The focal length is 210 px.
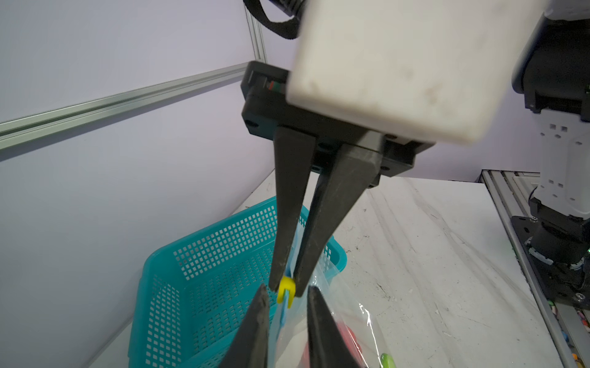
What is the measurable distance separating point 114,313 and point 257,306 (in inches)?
22.05

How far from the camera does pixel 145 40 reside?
43.9 centimetres

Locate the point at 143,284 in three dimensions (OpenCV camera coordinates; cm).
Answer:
(-27.1, 17.9, 38.5)

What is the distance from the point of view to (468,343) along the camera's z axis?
32.0cm

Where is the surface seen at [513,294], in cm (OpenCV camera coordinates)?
(39.3, 18.6, 36.3)

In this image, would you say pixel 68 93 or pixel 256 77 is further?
pixel 68 93

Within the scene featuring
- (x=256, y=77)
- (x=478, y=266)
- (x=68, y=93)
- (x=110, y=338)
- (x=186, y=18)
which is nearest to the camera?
(x=256, y=77)

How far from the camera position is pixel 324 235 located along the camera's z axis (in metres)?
0.10

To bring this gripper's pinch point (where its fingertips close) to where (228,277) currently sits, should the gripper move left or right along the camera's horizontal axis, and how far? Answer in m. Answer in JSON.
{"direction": "left", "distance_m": 0.144}

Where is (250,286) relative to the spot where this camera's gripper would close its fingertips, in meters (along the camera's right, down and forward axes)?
(-0.085, 0.170, 0.368)

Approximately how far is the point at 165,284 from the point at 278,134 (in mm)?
484

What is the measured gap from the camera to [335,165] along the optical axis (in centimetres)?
9.8

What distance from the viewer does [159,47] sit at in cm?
46.3

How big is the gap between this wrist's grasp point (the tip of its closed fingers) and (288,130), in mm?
73

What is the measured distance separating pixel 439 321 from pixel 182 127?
662 mm

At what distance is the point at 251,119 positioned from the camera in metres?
0.10

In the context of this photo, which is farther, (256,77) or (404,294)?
(404,294)

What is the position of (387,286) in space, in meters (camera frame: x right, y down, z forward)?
(0.194, 0.197, 0.412)

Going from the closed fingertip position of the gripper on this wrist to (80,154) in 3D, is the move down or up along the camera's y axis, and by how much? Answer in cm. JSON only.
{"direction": "up", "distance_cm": 9.6}

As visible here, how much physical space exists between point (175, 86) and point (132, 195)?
0.25m

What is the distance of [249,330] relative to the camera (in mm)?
69

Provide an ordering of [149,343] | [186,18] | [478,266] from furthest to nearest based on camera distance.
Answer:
[186,18], [478,266], [149,343]

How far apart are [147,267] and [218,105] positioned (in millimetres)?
438

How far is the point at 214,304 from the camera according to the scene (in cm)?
44.3

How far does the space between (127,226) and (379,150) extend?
0.54 m

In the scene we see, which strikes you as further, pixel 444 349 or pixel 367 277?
pixel 367 277

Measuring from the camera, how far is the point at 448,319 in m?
0.35
